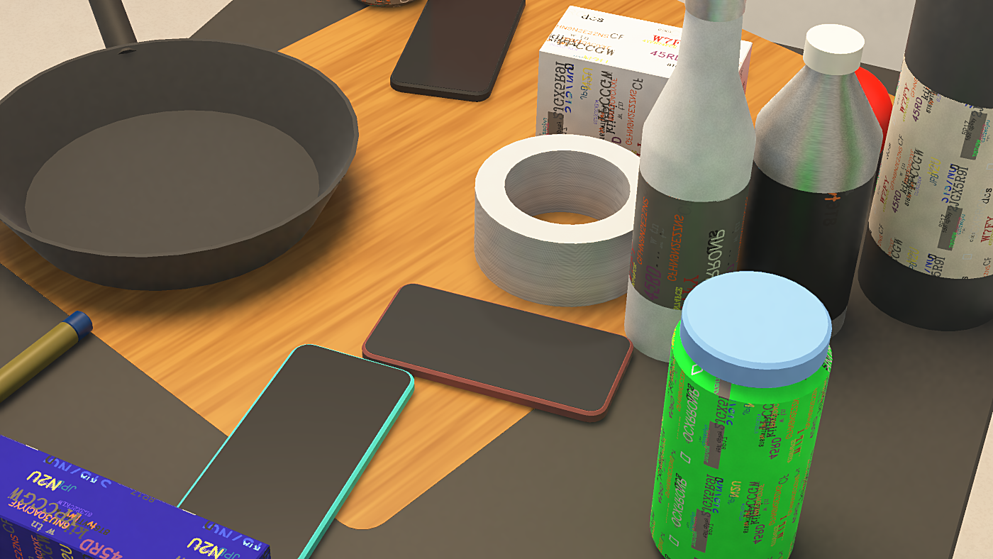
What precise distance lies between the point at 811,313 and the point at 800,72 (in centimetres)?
18.2

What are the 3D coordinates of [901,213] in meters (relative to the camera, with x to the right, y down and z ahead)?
(0.230, -0.037, 0.894)

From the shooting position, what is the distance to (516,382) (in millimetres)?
872

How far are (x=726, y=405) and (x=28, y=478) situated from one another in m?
0.34

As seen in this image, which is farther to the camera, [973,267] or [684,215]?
[973,267]

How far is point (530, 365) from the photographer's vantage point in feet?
2.90

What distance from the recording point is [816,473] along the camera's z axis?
83.4cm

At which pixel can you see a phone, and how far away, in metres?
[301, 449], 0.829 metres

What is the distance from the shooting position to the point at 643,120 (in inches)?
39.88

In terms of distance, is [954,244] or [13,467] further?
[954,244]

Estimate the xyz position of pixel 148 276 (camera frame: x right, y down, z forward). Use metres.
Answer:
(-0.203, -0.002, 0.918)

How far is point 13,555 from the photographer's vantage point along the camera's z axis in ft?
2.52

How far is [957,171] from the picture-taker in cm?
85.6

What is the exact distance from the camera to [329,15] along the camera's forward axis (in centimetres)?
119.3

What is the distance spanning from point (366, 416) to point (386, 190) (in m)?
0.22

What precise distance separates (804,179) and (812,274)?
0.07 m

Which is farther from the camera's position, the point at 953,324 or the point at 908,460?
the point at 953,324

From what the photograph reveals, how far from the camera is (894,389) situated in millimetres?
886
